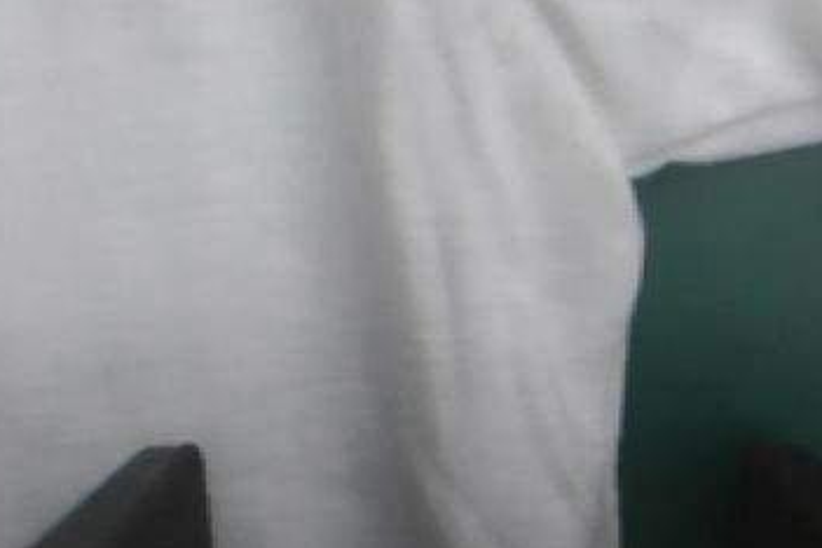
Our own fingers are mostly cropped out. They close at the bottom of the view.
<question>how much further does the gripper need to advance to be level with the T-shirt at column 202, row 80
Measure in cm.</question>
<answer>1.8 centimeters or so.</answer>
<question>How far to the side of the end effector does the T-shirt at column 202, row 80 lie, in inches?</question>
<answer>It comes to 1.1 inches to the left.</answer>
